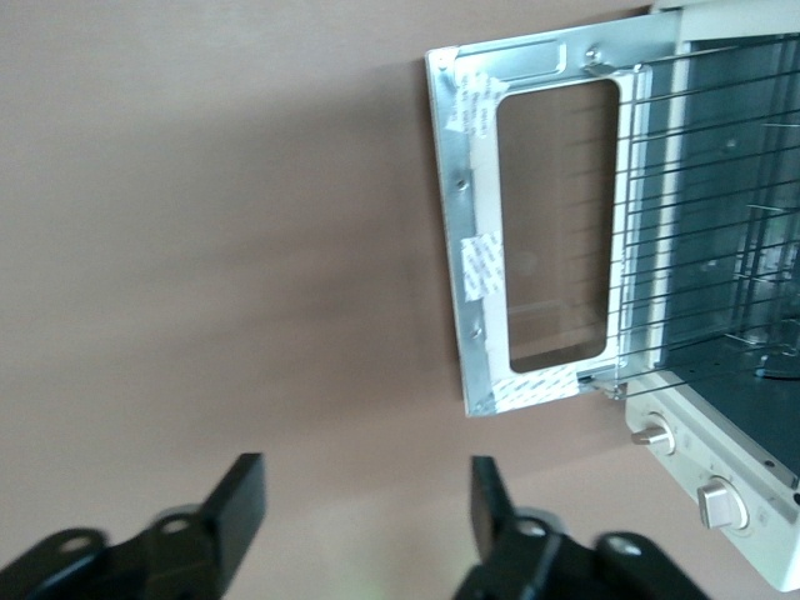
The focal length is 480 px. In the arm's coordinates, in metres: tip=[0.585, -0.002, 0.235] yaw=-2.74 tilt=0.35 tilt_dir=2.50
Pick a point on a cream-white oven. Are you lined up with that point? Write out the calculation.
Cream-white oven: at (731, 481)
Where the gripper would land: (336, 244)
Gap right in the picture ≈ 0.258 m
Gap up in the picture ≈ -0.151 m
Picture right, in the arm's axes = (cos(yaw), sin(yaw)) = (cos(-2.74), sin(-2.74)) = (-0.920, -0.391)
Picture up, in the arm's axes = (-sin(yaw), cos(yaw)) = (0.391, -0.920)
Move = gap right * picture right + gap up * picture up = 0.258 * (-0.920, -0.391) + (-0.151) * (0.391, -0.920) = (-0.296, 0.038) m
Target = tip + move = (0.585, -0.002) + (-0.296, 0.038) = (0.289, 0.036) m
Length of the move = sqrt((-0.296)^2 + 0.038^2) = 0.298 m
Lined up (within 0.02 m)? 0.298 >= 0.02, so no
